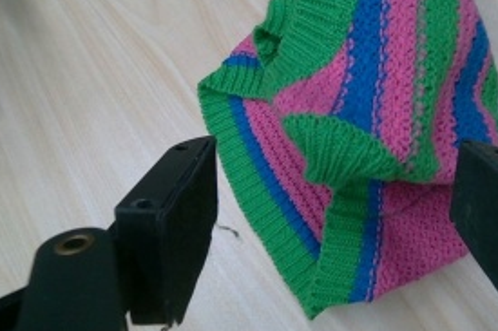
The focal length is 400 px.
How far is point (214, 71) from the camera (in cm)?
23.4
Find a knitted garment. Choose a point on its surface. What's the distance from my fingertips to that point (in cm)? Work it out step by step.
Where the fingertips would meet: pixel (327, 156), depth ≈ 11.2 cm
Knitted garment: pixel (363, 149), depth ≈ 14.9 cm
Forward = object depth - fingertip depth = 14.9 - 11.2 = 3.7 cm
Right of the fingertips ≈ 1.6 cm
Down from the fingertips ≈ -0.1 cm
Straight-line distance = sqrt(forward^2 + right^2 + down^2) = sqrt(3.7^2 + 1.6^2 + (-0.1)^2) = 4.0 cm
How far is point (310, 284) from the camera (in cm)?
17.7
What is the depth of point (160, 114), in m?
0.23
